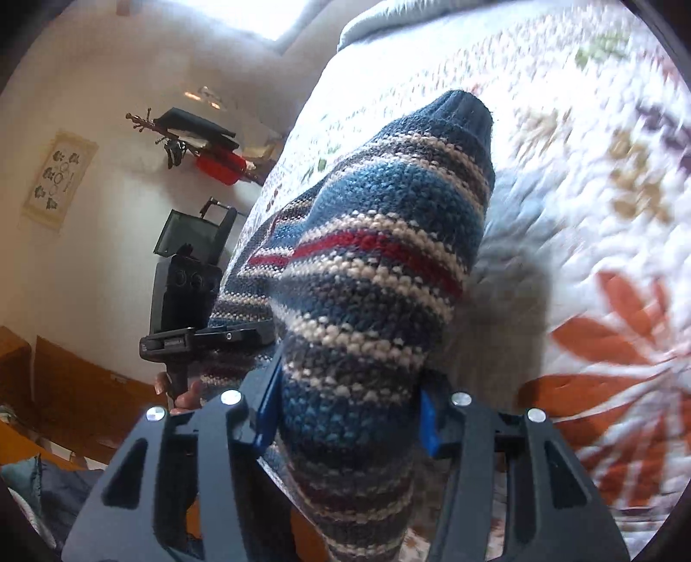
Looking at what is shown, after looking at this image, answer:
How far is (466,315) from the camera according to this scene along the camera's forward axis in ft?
0.65

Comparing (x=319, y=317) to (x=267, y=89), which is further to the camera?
(x=267, y=89)

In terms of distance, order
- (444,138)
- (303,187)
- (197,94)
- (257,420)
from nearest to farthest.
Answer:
(257,420), (444,138), (303,187), (197,94)

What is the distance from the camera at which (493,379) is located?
0.16 meters

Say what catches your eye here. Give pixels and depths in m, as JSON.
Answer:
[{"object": "striped sweater", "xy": [371, 259], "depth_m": 0.085}]

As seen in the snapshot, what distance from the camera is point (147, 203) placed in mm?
1833

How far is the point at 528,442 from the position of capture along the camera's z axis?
5.2cm

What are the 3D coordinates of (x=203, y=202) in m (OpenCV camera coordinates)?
(-1.340, -0.757, 2.122)

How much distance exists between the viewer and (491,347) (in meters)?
0.17

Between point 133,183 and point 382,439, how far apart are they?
274.7 centimetres

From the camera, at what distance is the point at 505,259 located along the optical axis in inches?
7.25

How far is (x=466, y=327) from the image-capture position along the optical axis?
194 mm

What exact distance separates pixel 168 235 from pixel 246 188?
2.877ft

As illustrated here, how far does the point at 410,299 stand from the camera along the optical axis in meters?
0.08

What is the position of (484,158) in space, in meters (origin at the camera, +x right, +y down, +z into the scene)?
(0.065, -0.059, 0.103)

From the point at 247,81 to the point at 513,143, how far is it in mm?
2728

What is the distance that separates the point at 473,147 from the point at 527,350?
5.35 inches

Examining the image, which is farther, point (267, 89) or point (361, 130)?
point (267, 89)
